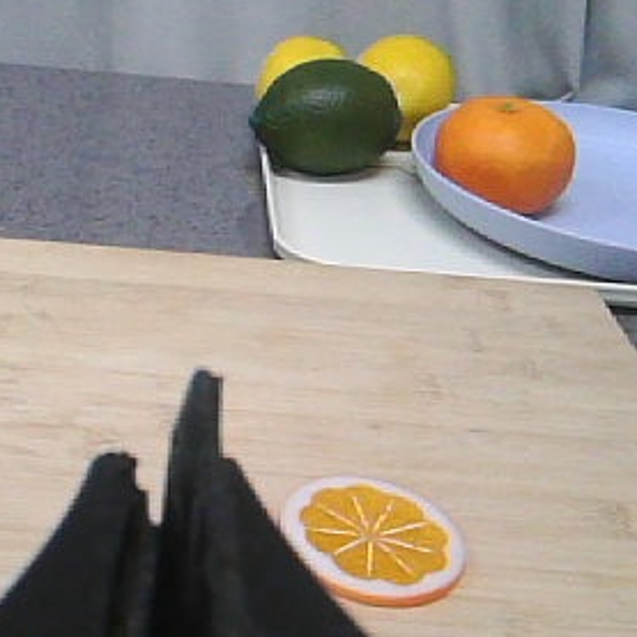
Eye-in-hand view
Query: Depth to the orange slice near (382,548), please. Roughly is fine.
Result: Around 35 centimeters.
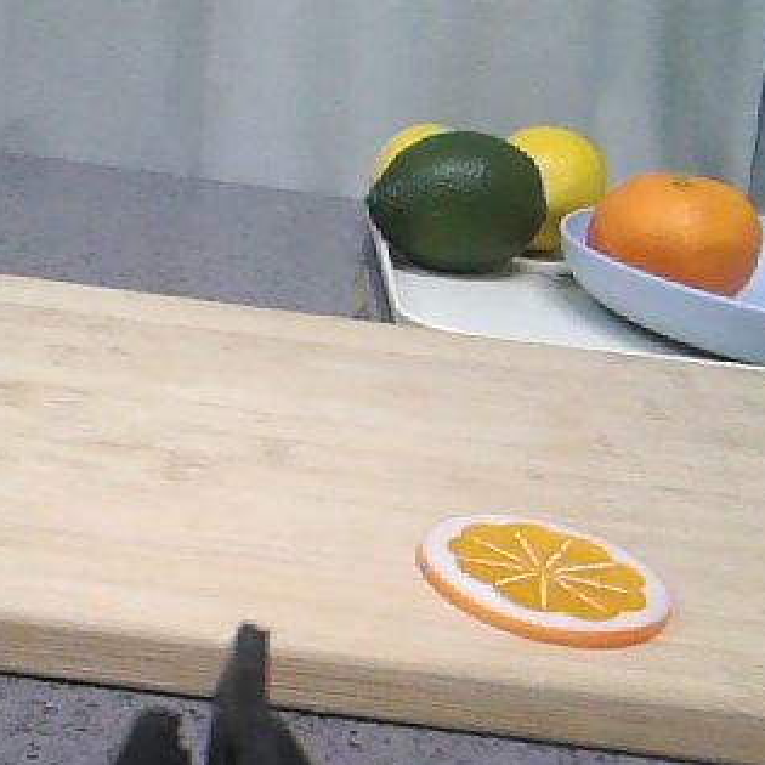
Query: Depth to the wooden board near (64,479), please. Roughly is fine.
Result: Around 31 centimeters.
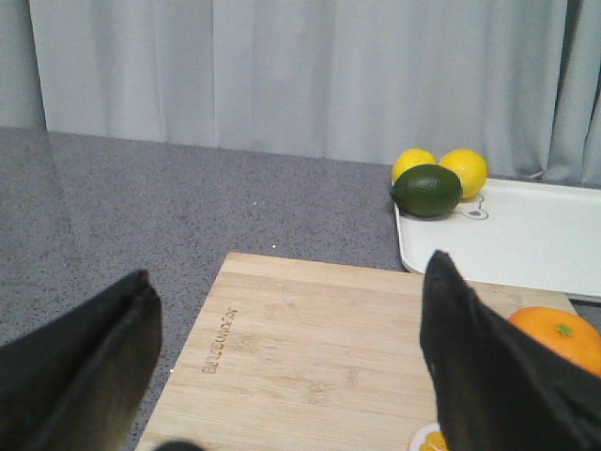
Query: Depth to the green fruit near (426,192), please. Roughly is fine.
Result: Around 56 centimeters.
